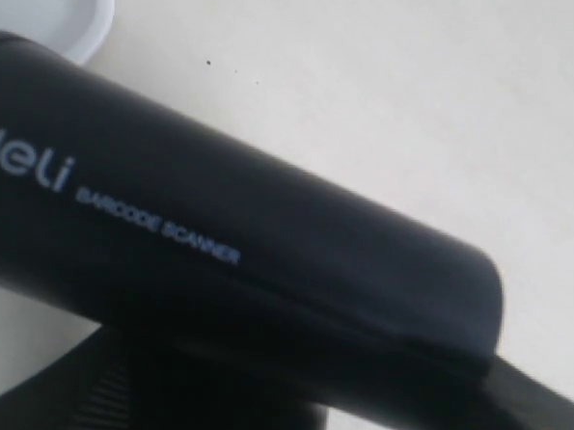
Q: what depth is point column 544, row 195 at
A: ~22 centimetres
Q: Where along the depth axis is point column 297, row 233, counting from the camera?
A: ~8 centimetres
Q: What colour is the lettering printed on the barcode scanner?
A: Light grey or white
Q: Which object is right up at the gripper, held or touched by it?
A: The barcode scanner
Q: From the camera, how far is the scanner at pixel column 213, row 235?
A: ~7 centimetres
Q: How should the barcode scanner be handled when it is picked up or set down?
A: Grip it gently, without dropping it
